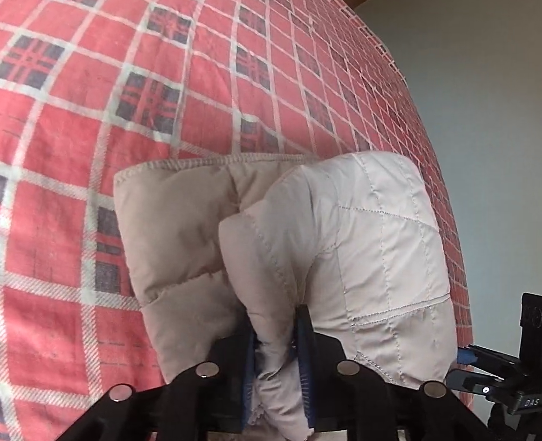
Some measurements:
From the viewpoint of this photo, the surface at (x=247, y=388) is 0.073 m away.
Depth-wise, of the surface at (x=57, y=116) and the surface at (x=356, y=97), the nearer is the surface at (x=57, y=116).
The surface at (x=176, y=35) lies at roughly 0.200 m from the camera.
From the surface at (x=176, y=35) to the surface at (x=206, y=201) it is 0.172 m.
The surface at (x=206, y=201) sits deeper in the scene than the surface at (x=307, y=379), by 0.060 m.
